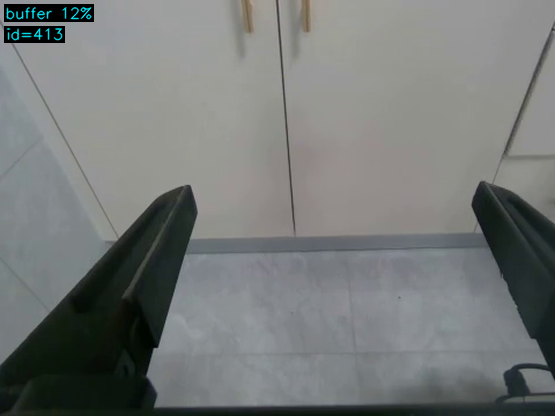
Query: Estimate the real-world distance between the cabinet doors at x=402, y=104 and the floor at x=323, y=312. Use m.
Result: Around 0.501 m
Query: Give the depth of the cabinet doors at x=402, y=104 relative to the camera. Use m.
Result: Around 0.649 m
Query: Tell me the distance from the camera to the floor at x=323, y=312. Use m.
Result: Around 0.880 m
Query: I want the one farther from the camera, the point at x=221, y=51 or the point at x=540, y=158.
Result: The point at x=540, y=158
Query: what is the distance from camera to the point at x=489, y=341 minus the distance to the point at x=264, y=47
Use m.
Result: Around 0.177 m
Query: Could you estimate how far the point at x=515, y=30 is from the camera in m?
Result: Around 0.551 m
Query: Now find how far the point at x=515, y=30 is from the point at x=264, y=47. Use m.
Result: Around 0.392 m
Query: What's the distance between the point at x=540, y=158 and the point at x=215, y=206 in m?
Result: Around 0.683 m
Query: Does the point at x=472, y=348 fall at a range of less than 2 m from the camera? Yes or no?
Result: Yes
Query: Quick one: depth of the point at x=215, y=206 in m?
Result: Around 0.839 m
